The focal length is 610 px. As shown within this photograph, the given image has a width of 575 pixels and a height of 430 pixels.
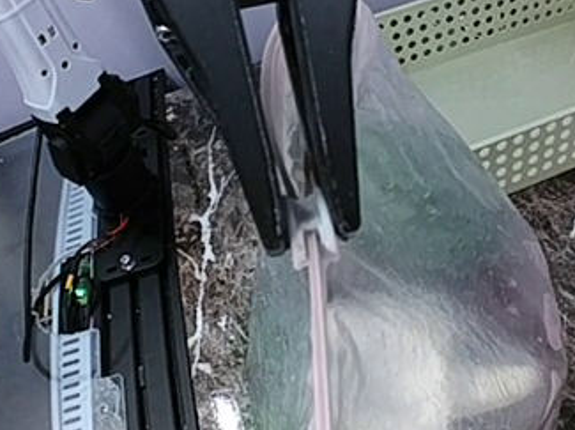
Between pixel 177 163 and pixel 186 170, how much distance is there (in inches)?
0.71

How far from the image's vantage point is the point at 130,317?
509 millimetres

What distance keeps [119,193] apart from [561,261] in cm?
39.2

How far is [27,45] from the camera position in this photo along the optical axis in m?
0.419

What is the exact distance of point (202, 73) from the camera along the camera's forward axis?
0.353ft

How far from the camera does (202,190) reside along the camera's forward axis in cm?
58.7

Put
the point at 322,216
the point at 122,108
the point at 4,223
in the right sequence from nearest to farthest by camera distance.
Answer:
the point at 322,216, the point at 122,108, the point at 4,223

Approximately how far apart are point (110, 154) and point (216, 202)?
0.371ft

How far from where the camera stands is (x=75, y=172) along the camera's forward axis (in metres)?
0.506

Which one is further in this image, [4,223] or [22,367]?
[4,223]

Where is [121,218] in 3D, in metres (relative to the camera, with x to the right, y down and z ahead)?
(-0.160, 0.004, 0.571)

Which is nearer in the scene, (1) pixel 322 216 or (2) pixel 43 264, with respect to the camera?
(1) pixel 322 216

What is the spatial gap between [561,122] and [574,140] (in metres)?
0.034

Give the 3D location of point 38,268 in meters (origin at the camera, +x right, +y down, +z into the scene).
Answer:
(-0.252, 0.055, 0.577)

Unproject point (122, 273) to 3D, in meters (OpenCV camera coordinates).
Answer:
(-0.148, 0.053, 0.533)

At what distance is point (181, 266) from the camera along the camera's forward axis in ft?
1.747

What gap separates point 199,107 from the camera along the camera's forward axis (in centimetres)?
67.6

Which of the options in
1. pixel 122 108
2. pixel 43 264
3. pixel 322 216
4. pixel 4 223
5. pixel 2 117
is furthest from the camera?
pixel 2 117

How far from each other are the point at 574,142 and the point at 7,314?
0.538 meters

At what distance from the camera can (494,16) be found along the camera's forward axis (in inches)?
23.05

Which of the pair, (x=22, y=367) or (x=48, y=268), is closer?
(x=22, y=367)

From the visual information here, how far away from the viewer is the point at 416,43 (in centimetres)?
59.1

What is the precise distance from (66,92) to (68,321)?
0.676ft
